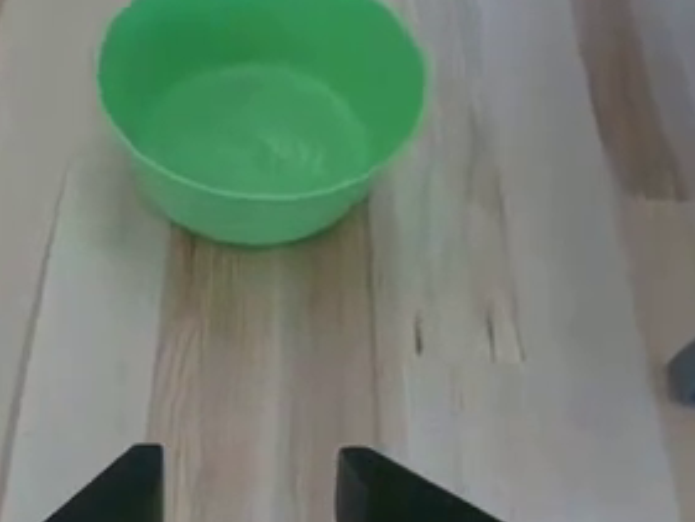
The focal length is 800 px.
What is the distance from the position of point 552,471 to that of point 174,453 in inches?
4.94

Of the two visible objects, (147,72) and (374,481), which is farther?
(147,72)

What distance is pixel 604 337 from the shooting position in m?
0.31

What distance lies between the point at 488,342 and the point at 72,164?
0.17m

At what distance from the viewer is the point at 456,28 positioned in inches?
15.57

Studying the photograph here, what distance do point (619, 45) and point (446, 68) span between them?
0.08 metres

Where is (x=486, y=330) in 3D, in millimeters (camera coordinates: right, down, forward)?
(48, 26, 305)

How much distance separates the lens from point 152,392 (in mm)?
267

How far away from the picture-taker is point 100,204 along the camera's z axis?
0.31m

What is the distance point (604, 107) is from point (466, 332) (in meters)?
0.14

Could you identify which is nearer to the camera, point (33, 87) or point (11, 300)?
point (11, 300)

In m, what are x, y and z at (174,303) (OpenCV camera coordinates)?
(-0.063, 0.015, 0.288)

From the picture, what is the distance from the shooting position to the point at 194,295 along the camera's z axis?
0.954 ft

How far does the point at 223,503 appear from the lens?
0.819 feet

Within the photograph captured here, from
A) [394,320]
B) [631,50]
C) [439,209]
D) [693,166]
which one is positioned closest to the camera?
[394,320]

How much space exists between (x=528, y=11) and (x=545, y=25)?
0.01 meters

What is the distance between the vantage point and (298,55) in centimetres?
35.1

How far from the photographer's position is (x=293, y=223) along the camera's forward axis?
28.8 centimetres

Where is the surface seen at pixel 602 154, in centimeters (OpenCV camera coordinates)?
(10.1, -4.2, 36.4)

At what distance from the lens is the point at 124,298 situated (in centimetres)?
28.5

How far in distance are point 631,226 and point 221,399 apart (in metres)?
0.18

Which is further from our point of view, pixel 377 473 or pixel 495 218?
pixel 495 218

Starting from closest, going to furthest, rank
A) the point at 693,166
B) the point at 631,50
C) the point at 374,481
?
the point at 374,481 < the point at 693,166 < the point at 631,50
